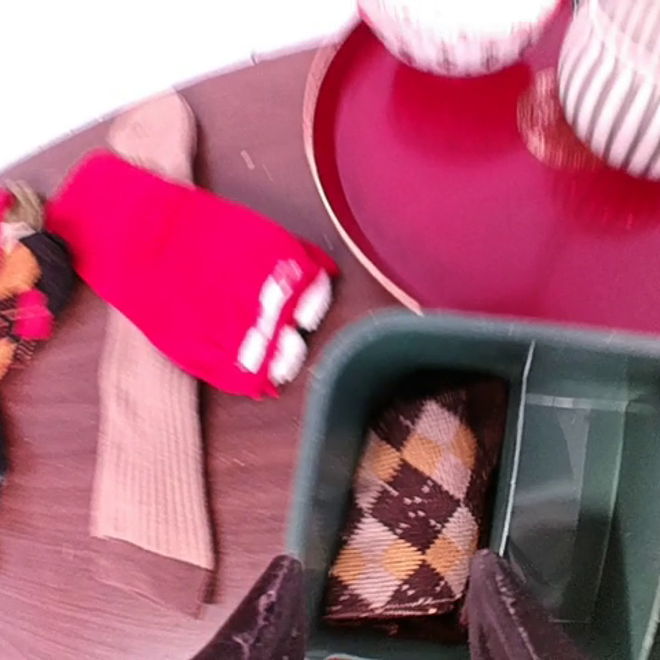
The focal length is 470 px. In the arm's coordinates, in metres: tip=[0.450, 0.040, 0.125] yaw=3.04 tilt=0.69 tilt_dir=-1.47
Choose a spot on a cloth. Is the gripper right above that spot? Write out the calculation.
Cloth: pixel (200, 271)
Spot straight below the gripper: (414, 530)
Gap right in the image: about -0.111 m
Gap up in the image: about 0.118 m
Image right, in the arm's axes = (cos(yaw), sin(yaw)) = (cos(3.04), sin(3.04)) = (-0.995, 0.101)
Image up, in the arm's axes = (-sin(yaw), cos(yaw)) = (-0.101, -0.995)
Move = gap right * image right + gap up * image up = -0.111 * (-0.995, 0.101) + 0.118 * (-0.101, -0.995) = (0.099, -0.129) m
Goal = tip + move = (0.450, 0.040) + (0.099, -0.129) = (0.549, -0.089) m
Distance to move = sqrt(0.099^2 + (-0.129)^2) = 0.163 m
Lined up (within 0.02 m)? 0.163 >= 0.02, so no
